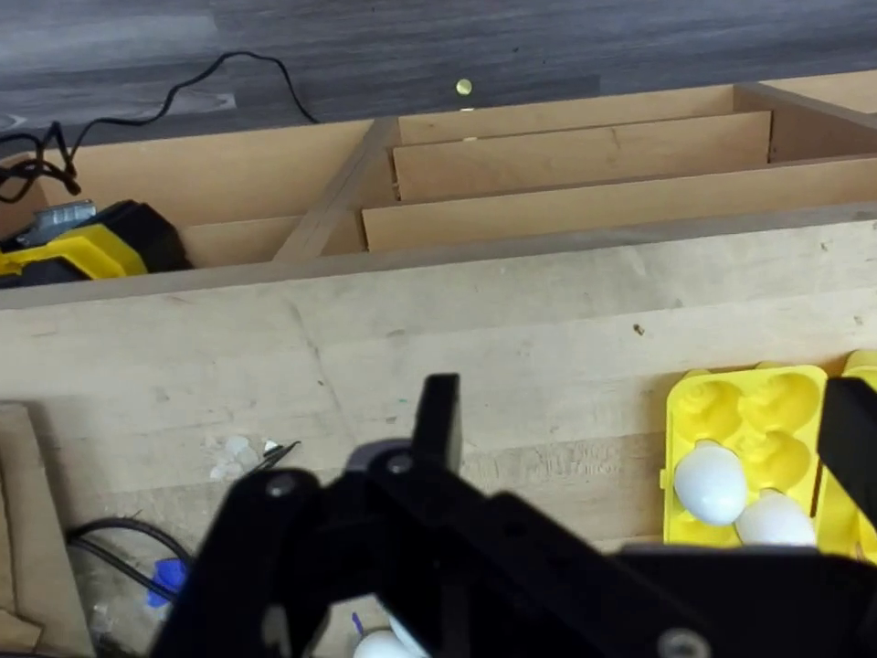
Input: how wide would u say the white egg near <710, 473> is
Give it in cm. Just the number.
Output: 4.7
